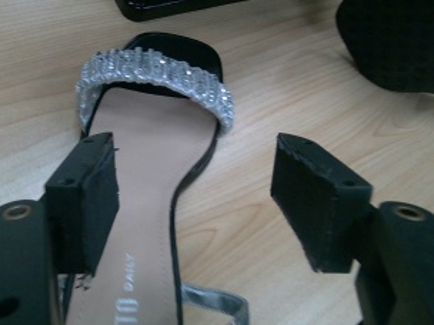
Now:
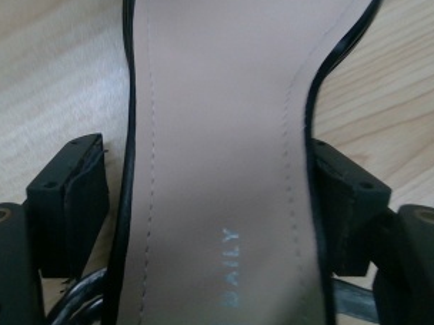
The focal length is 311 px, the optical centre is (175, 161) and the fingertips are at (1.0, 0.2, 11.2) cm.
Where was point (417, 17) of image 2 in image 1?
[237, 156]
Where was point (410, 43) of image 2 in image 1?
[235, 169]
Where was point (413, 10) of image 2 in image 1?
[234, 152]
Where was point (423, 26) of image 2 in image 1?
[240, 160]
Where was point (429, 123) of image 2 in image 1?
[248, 211]
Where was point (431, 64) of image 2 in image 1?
[246, 180]
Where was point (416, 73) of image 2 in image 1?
[239, 184]
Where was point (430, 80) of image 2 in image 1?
[246, 188]
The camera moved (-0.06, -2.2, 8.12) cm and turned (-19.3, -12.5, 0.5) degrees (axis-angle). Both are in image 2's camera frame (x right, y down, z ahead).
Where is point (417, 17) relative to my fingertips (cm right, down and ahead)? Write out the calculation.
Same point in image 1: (237, 156)
Lens distortion: small
With the camera's turn undone = (237, 156) rotated by (19.3, 12.5, -0.5) degrees = (319, 40)
Parallax in x = 319 − 417 = -98 px
Pixels from centre = 319 − 175 = 144 px
Depth = (focal length × move right − pixels from centre × move ahead) / parallax = (311 × (-0.06) − 144 × 8.12) / (-98) = (-18.66 − 1169.28) / (-98) = -1187.94 / (-98) = 12.1 cm
Right of the camera = (x − centre x) × depth / focal length = (417 − 175) × 12.1 / 311 = 9.4 cm
Down from the camera = (y − centre y) × depth / focal length = (17 − 161) × 12.1 / 311 = -5.6 cm
Offset = (right, down, depth) − fingertips = (9.4, -5.6, 12.1) − (1.0, 0.2, 11.2) = (8.4, -5.8, 0.9) cm
Between the fingers? no
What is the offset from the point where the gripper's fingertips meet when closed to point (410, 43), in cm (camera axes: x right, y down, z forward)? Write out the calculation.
Same point in image 1: (235, 169)
Lens distortion: small
With the camera's turn undone = (235, 169) rotated by (19.3, 12.5, -0.5) degrees = (315, 56)
Parallax in x = 315 − 410 = -95 px
Pixels from centre = 315 − 175 = 140 px
Depth = (focal length × move right − pixels from centre × move ahead) / parallax = (311 × (-0.06) − 140 × 8.12) / (-95) = (-18.66 − 1136.8) / (-95) = -1155.46 / (-95) = 12.2 cm
Right of the camera = (x − centre x) × depth / focal length = (410 − 175) × 12.2 / 311 = 9.2 cm
Down from the camera = (y − centre y) × depth / focal length = (43 − 161) × 12.2 / 311 = -4.6 cm
Offset = (right, down, depth) − fingertips = (9.2, -4.6, 12.2) − (1.0, 0.2, 11.2) = (8.2, -4.8, 1.0) cm
Between the fingers? no
